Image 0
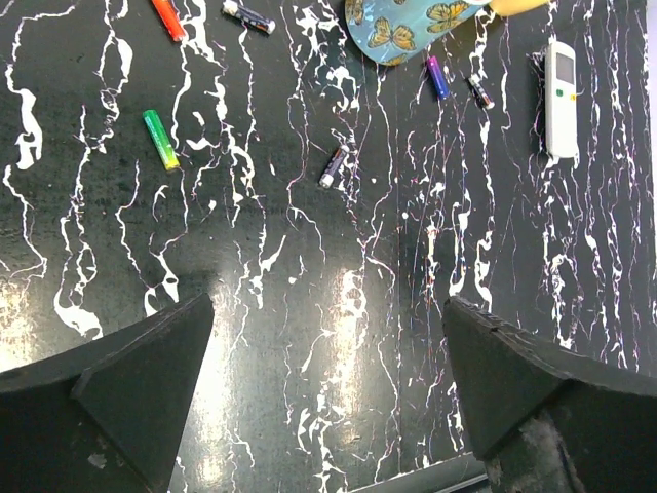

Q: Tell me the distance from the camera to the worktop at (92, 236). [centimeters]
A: 27.5
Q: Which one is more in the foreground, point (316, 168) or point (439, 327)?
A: point (316, 168)
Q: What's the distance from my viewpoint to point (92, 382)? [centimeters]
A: 7.4
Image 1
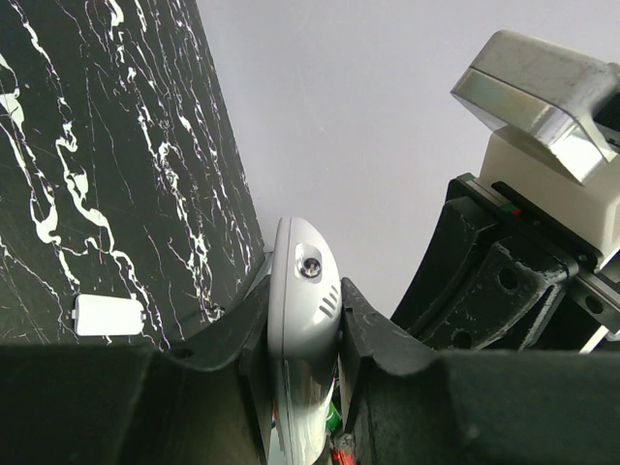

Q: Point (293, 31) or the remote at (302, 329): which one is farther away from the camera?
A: point (293, 31)
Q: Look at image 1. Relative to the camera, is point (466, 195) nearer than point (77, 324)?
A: Yes
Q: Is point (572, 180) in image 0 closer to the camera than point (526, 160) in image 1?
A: No
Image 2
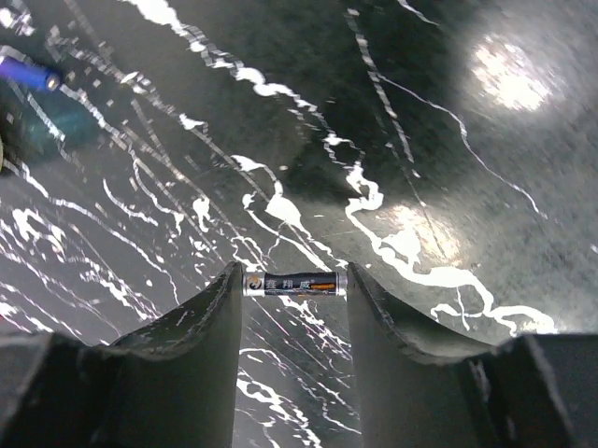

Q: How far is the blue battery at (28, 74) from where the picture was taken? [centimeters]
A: 18.1
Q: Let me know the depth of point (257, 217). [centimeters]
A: 19.3
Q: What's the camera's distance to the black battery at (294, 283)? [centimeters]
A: 15.1
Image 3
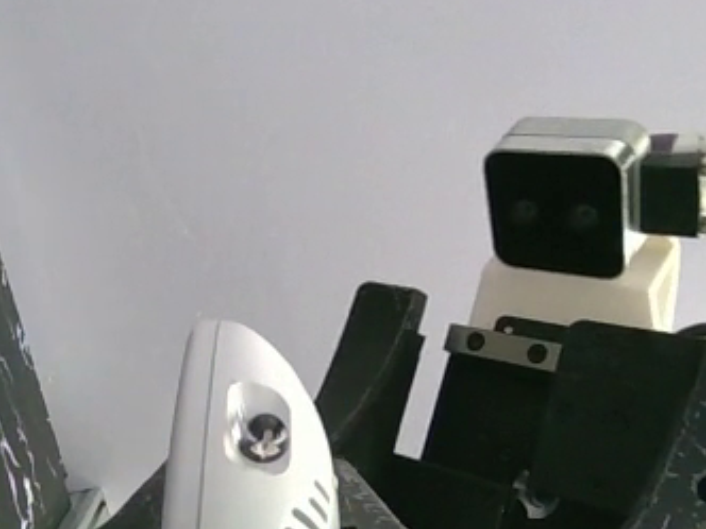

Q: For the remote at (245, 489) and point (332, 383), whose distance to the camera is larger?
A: point (332, 383)
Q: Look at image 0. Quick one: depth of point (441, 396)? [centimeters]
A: 41.7
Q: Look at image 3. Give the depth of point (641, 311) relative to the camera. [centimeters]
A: 25.1
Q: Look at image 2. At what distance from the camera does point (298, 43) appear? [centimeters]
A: 14.5
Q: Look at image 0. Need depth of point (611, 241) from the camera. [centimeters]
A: 57.5
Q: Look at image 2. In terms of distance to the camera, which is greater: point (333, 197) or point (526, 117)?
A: point (333, 197)
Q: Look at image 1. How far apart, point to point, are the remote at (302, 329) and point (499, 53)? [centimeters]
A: 9.9
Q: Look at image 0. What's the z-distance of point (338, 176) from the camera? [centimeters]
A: 36.7
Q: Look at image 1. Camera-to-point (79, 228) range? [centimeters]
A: 26.5
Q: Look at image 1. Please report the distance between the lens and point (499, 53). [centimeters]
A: 11.2
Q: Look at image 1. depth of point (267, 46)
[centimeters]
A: 65.2
